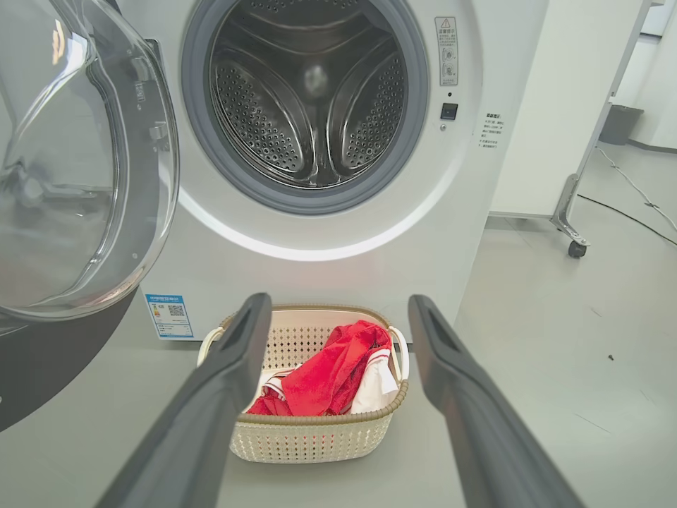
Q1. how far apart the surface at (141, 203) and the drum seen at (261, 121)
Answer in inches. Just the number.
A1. 19.5

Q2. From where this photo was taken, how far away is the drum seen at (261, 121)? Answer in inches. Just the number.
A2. 30.5

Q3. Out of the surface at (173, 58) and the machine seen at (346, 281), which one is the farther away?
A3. machine seen at (346, 281)

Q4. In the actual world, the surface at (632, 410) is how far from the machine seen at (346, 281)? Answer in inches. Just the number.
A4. 22.4

